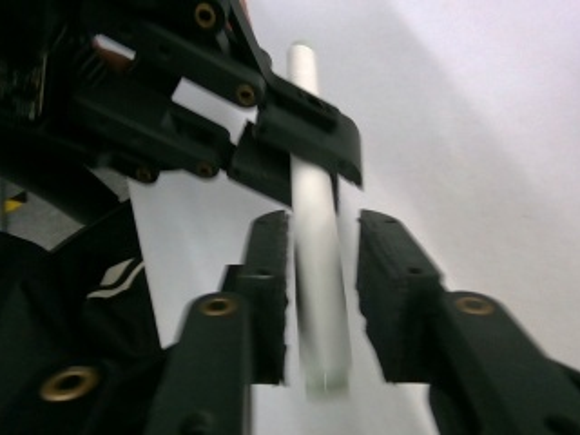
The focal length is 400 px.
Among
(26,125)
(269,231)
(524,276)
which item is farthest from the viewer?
(524,276)

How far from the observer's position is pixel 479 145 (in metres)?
0.185

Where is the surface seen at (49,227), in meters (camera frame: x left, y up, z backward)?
(0.721, -0.030, -1.176)

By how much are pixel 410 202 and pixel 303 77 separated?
0.078 m

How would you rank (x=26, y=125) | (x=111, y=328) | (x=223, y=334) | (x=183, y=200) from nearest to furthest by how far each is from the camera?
(x=223, y=334), (x=26, y=125), (x=183, y=200), (x=111, y=328)

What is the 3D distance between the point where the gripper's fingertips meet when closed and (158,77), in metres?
0.074

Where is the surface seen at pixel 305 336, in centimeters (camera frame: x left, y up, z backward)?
(-0.3, -2.6, -8.5)

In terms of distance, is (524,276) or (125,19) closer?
(125,19)

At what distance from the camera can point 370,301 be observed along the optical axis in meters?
0.085

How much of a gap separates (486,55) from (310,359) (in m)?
0.189

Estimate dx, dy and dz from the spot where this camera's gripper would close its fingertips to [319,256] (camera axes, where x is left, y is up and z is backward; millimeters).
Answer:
(2, -3, 20)

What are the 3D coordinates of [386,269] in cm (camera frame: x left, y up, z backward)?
(-1.8, -1.0, -7.5)

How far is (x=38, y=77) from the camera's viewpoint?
109mm

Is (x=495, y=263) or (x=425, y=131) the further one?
(x=425, y=131)

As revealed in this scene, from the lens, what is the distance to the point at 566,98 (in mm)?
180

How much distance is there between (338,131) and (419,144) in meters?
0.081

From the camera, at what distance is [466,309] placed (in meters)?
0.067

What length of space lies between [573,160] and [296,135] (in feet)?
0.443

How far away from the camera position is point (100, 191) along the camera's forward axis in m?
0.473

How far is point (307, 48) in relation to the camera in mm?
164

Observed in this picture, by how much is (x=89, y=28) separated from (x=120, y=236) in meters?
0.347

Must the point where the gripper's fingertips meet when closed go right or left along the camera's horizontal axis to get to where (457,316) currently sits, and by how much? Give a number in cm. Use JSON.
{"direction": "right", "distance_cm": 1.9}

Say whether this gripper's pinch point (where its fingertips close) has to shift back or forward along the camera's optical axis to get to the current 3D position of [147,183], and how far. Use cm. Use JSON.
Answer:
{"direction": "forward", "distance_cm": 3.2}

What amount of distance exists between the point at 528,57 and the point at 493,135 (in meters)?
0.046

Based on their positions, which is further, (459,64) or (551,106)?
(459,64)

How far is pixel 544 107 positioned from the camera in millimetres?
182

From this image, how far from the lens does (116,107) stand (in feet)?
0.401
